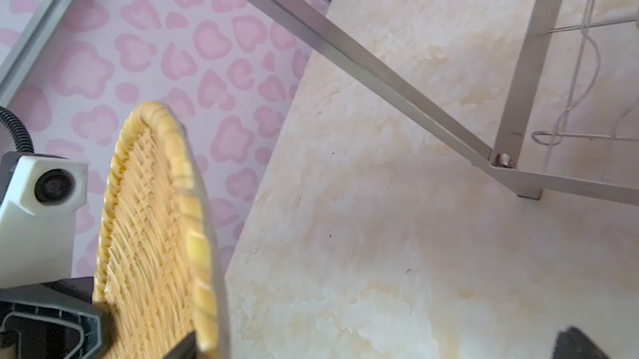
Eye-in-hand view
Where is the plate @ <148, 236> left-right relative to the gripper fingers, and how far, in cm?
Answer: 10.1 centimetres left
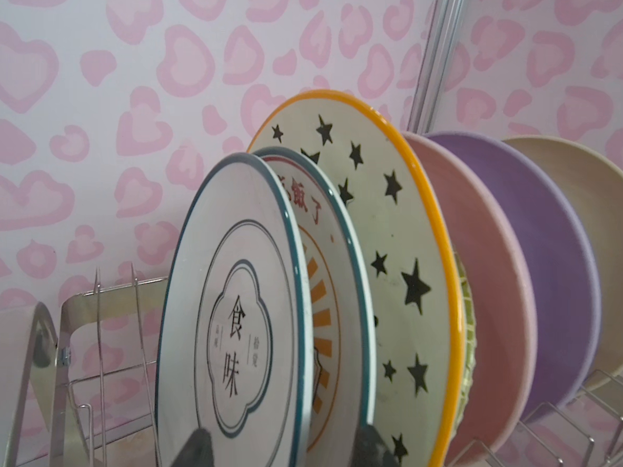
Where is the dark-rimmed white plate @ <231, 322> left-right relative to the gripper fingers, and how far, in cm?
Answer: 2.6 centimetres left
